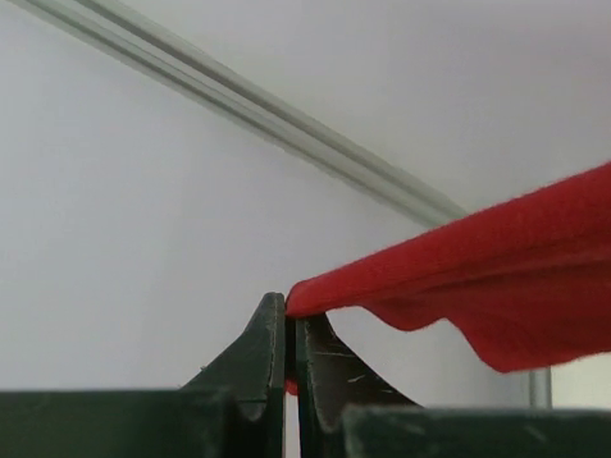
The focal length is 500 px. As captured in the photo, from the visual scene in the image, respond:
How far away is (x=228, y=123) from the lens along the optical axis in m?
0.472

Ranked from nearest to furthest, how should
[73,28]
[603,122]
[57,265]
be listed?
1. [57,265]
2. [73,28]
3. [603,122]

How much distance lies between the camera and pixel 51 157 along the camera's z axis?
36.5 cm

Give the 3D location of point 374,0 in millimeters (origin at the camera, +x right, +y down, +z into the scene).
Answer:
(51, -168, 371)

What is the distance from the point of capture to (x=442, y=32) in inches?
15.22

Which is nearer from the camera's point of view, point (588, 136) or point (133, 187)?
point (133, 187)

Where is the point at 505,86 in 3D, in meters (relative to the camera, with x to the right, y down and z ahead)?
(0.167, -0.120, 0.425)

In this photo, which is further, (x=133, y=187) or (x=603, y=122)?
(x=603, y=122)

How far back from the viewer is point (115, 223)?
1.259ft

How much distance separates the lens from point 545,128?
1.520ft

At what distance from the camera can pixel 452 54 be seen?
0.404 m

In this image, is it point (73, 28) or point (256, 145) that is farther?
point (256, 145)

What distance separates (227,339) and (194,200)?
0.122m

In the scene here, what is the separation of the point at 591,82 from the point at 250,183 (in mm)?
297

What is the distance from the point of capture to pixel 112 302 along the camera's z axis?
0.367 meters

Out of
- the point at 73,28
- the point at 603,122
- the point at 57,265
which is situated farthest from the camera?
the point at 603,122

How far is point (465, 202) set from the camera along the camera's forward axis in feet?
1.964

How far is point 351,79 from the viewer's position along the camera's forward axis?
1.470 ft

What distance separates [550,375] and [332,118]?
0.390m

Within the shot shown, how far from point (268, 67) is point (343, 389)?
1.345 feet

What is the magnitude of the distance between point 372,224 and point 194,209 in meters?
0.210

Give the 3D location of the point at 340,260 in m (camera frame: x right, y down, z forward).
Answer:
(0.035, 0.032, 0.514)

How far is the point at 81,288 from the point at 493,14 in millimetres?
358
